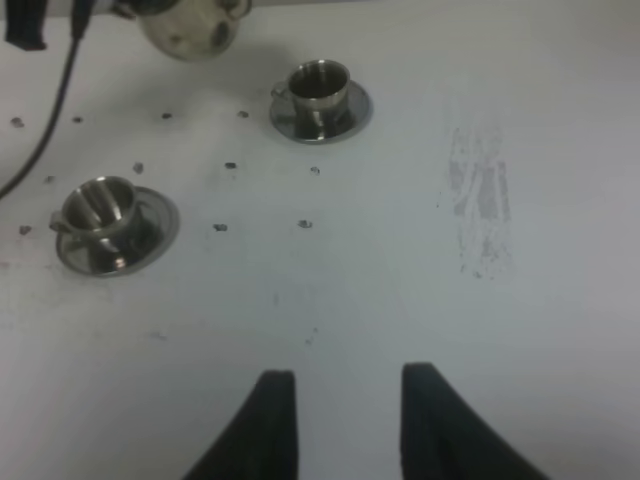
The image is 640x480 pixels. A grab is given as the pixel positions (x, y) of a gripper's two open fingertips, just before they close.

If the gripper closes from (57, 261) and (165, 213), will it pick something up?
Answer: Yes

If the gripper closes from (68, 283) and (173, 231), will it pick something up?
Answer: No

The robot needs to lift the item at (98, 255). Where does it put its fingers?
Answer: [[58, 258], [160, 208]]

